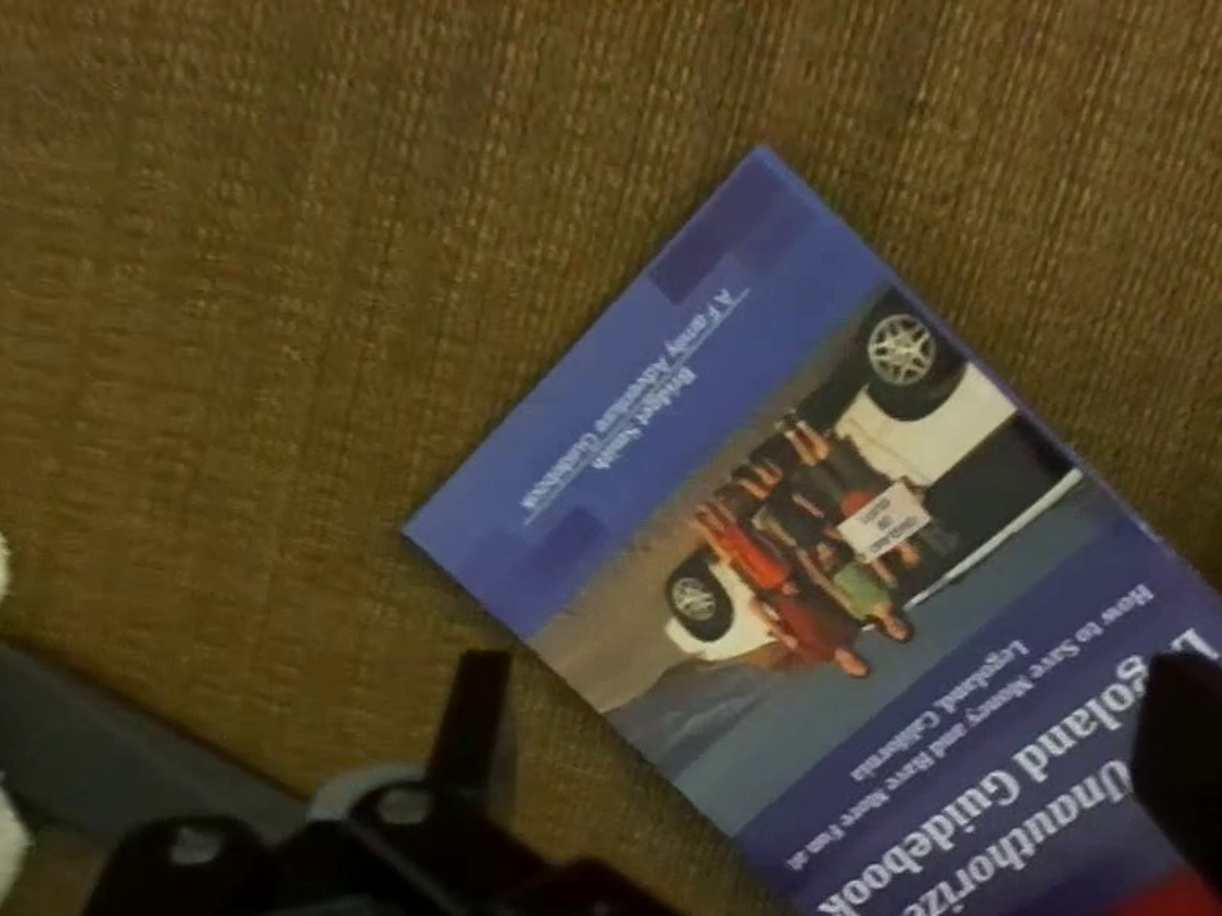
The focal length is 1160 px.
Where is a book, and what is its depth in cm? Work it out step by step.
Position in the image: (773, 517)
Edge pixels: (719, 825), (1076, 457)
Apparent span = sqrt((1076 - 719)**2 + (825 - 457)**2) = 513 px
Real span ~ 15.3 cm
Distance = focal length * real span / apparent span = 1160 * 15.3 / 513 = 34.6 cm
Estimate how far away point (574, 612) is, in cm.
35.9
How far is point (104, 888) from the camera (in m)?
0.101
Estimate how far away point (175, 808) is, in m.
0.370
